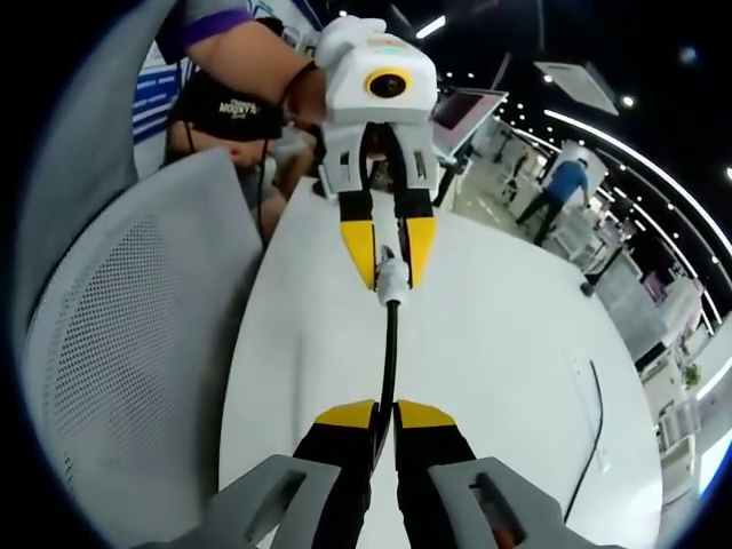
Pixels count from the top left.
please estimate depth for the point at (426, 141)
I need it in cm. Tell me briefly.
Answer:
The point at (426, 141) sits about 15.6 centimetres away.
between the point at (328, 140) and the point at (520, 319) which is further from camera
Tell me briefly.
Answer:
The point at (520, 319) is further.
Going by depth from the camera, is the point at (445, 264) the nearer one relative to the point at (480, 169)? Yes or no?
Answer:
Yes
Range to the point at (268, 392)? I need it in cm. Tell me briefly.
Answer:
I'd say 20.1 centimetres.
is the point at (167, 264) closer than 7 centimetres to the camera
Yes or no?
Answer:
No
